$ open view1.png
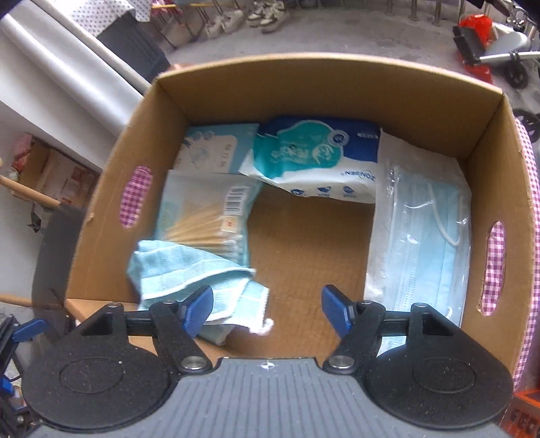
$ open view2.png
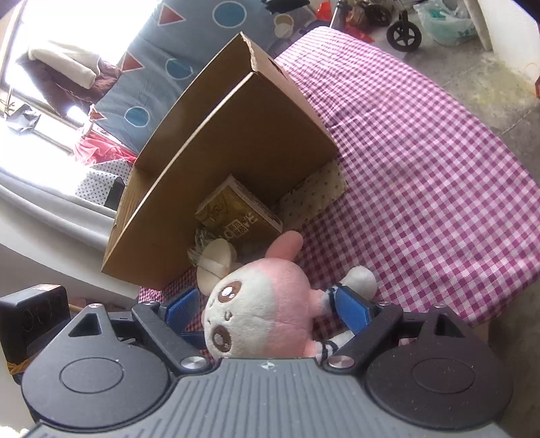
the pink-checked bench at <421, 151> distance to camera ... 166 mm
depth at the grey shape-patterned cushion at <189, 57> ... 1352 mm
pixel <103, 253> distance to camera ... 1134 mm
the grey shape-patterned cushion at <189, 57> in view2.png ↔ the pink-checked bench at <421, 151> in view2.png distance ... 1748 mm
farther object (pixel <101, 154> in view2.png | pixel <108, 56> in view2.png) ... pixel <101, 154> in view2.png
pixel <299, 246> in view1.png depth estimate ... 254 mm
